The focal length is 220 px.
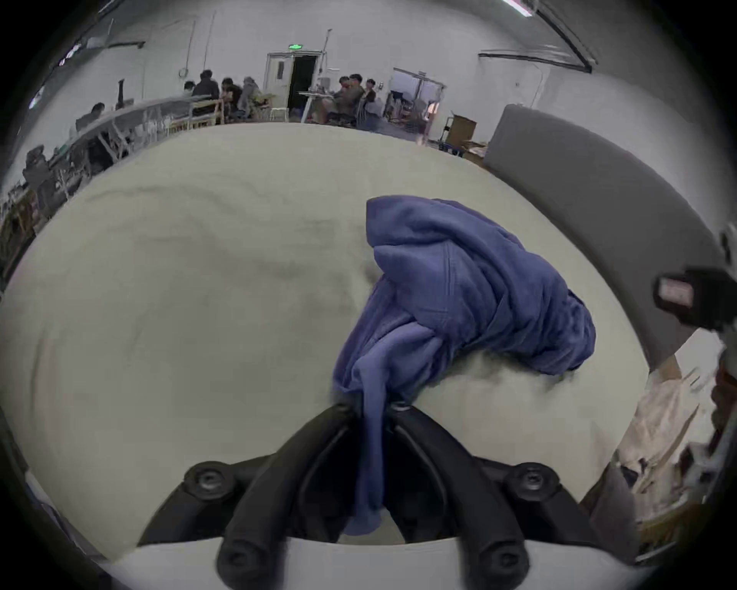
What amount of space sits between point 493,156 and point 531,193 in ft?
1.334

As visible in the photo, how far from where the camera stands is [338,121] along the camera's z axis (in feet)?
10.949

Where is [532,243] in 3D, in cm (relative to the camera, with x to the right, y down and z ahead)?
(39.3, -12.5, 41.9)

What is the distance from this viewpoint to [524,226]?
1.607 feet

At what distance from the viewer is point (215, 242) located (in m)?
0.191

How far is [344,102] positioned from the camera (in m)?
2.808

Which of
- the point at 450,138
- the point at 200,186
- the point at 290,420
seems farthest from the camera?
the point at 450,138

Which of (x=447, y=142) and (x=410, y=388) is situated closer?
(x=410, y=388)

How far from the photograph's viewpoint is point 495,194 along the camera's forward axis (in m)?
0.636

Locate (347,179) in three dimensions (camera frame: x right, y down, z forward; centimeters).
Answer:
(-3.9, -21.6, 36.9)

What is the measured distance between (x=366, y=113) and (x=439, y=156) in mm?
5029

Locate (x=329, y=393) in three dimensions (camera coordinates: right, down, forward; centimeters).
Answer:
(-2.2, 5.6, 11.6)

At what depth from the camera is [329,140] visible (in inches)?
24.35

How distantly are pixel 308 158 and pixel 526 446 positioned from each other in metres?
0.596

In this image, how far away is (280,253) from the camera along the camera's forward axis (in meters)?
0.201

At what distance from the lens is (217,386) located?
0.110 m

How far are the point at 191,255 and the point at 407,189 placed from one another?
38.9cm

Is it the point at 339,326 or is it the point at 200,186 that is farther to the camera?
the point at 200,186

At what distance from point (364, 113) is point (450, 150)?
2.307 m

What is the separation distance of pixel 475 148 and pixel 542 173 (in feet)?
12.872

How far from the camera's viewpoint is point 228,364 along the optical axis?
122 millimetres

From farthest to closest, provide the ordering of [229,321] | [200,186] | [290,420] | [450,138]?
[450,138], [200,186], [229,321], [290,420]

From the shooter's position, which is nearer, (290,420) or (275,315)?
(290,420)
